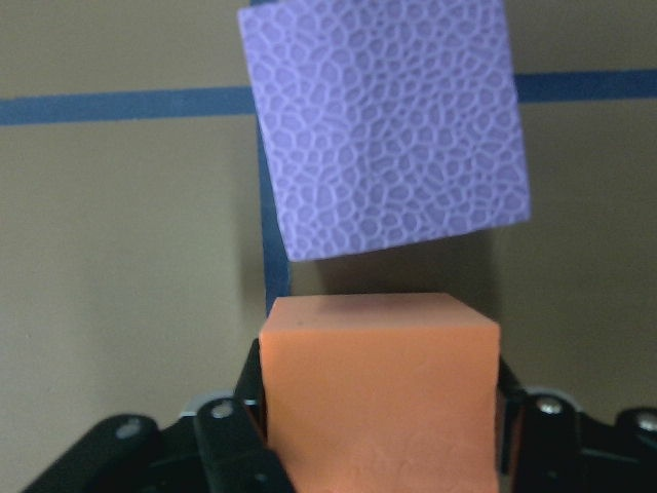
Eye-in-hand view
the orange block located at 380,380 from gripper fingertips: 3.3 cm
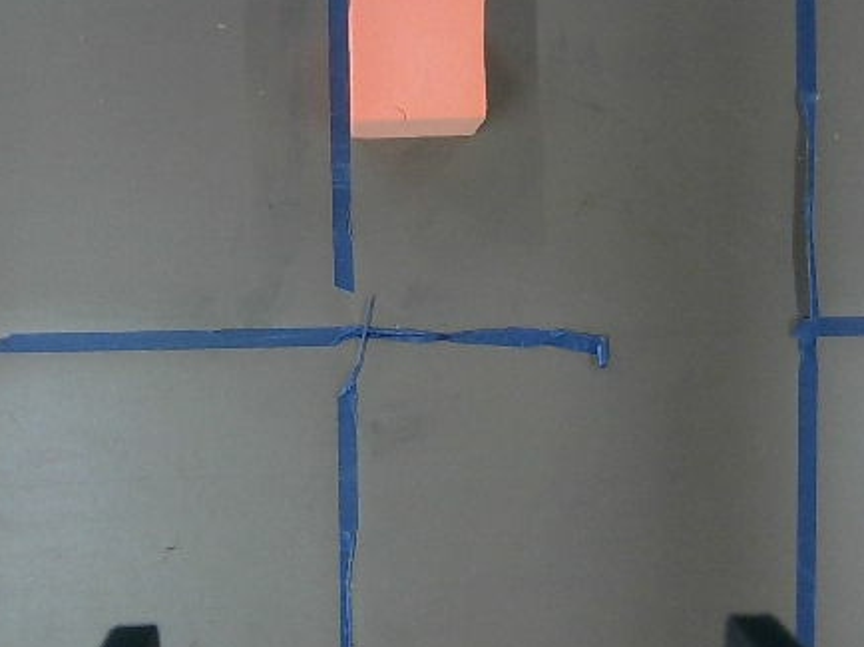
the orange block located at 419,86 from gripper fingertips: 30.0 cm
